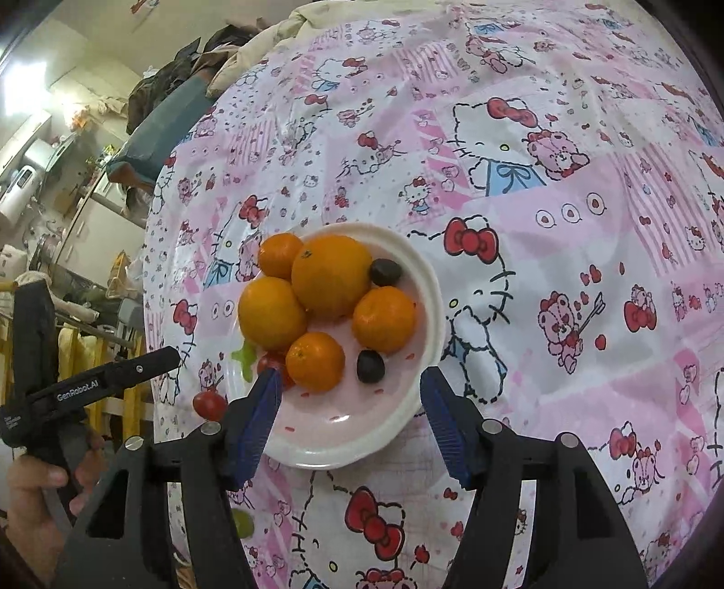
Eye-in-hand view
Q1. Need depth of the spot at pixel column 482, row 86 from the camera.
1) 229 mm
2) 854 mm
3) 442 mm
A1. 1

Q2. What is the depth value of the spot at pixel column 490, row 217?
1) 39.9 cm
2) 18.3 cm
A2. 2

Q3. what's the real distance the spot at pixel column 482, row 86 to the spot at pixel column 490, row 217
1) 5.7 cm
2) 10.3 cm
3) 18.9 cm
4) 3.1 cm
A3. 3

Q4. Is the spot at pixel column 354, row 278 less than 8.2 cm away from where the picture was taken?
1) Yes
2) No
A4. 2

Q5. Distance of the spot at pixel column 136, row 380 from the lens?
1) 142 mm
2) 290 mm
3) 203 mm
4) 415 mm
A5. 1

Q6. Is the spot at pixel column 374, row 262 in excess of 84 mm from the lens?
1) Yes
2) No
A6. 1

